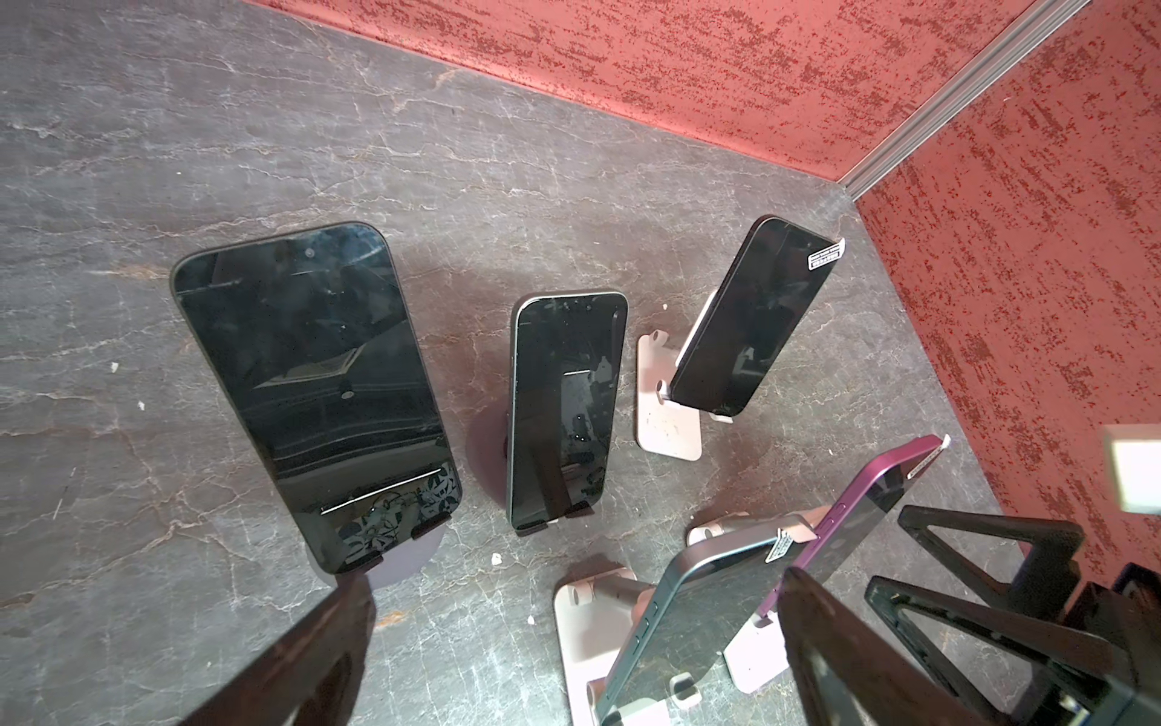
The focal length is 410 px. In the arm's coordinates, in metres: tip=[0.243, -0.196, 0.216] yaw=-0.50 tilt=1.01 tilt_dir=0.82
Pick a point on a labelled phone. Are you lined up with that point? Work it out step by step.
Labelled phone: at (566, 326)
Spot straight below the gripper: (456, 593)
Error right in the image ≈ 0.024 m
Error up in the image ≈ 0.118 m
Image right, in the arm's axes = (cos(yaw), sin(yaw)) = (cos(-0.50), sin(-0.50)) = (0.878, -0.479)
Image up, in the arm's axes = (-sin(yaw), cos(yaw)) = (0.479, 0.878)
Move = error right × image right + error up × image up = 0.024 × (0.878, -0.479) + 0.118 × (0.479, 0.878) = (0.078, 0.092) m
New position = tip + move = (0.243, -0.196) + (0.078, 0.092) = (0.321, -0.104) m
Distance to move = √(0.078² + 0.092²) = 0.121 m
Lined up (within 0.02 m)? 0.121 ≥ 0.02, so no
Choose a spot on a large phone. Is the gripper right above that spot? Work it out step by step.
Large phone: at (292, 306)
Spot straight below the gripper: (456, 593)
Error right in the image ≈ -0.093 m
Error up in the image ≈ 0.089 m
Image right, in the arm's axes = (cos(yaw), sin(yaw)) = (cos(-0.50), sin(-0.50)) = (0.878, -0.479)
Image up, in the arm's axes = (-sin(yaw), cos(yaw)) = (0.479, 0.878)
Move = error right × image right + error up × image up = -0.093 × (0.878, -0.479) + 0.089 × (0.479, 0.878) = (-0.039, 0.123) m
New position = tip + move = (0.243, -0.196) + (-0.039, 0.123) = (0.204, -0.073) m
Distance to move = √((-0.039)² + 0.123²) = 0.129 m
Lined up (within 0.02 m)? 0.129 ≥ 0.02, so no
